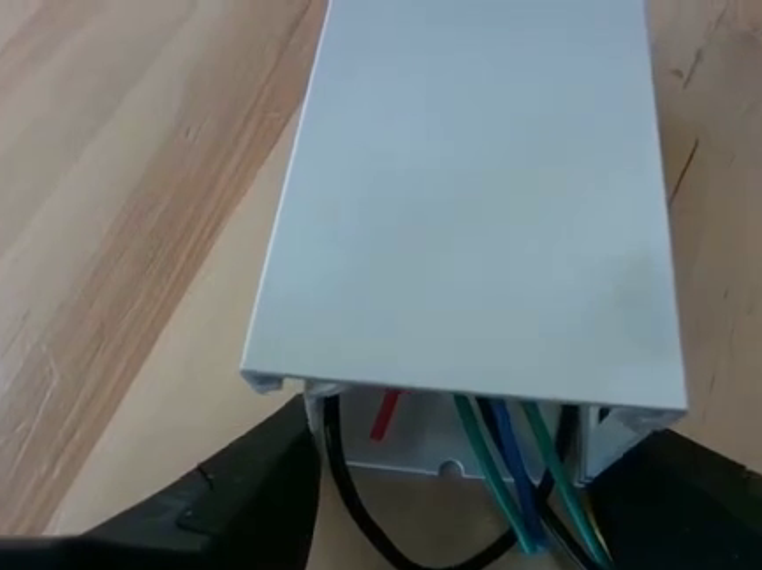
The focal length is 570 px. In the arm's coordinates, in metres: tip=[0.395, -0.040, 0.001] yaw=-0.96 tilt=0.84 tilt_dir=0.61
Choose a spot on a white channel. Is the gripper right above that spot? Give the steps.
White channel: pixel (470, 210)
Spot straight below the gripper: (455, 421)
Gap right in the picture ~ 0.000 m
Gap up in the picture ~ 0.015 m
Picture right, in the arm's axes = (cos(yaw), sin(yaw)) = (cos(-0.96), sin(-0.96)) = (0.574, -0.819)
Picture up, in the arm's axes = (-sin(yaw), cos(yaw)) = (0.819, 0.574)
Move = gap right * picture right + gap up * picture up = 0.000 * (0.574, -0.819) + 0.015 * (0.819, 0.574) = (0.012, 0.009) m
Goal = tip + move = (0.395, -0.040) + (0.012, 0.009) = (0.407, -0.031) m
Length of the move = sqrt(0.012**2 + 0.009**2) = 0.015 m
Lined up (within 0.02 m)? 0.015 < 0.02, so yes
